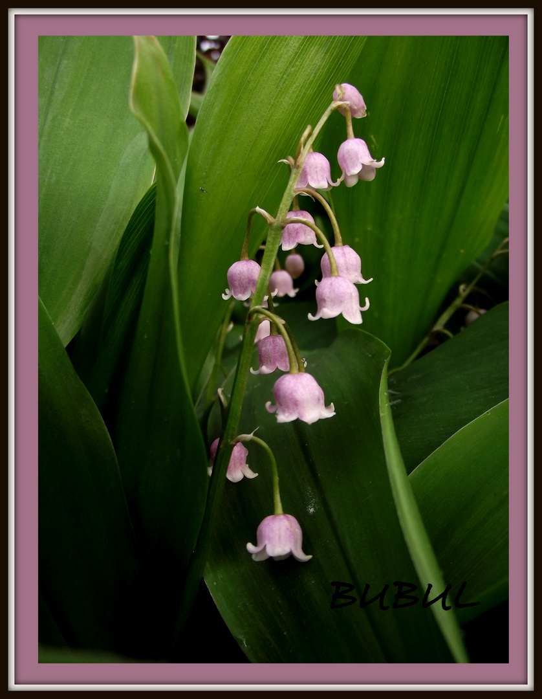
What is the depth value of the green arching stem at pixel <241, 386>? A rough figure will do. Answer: 9 cm
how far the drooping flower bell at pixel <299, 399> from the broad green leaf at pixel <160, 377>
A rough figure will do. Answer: 2 cm
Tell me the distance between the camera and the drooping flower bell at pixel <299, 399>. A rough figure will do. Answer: 9 cm
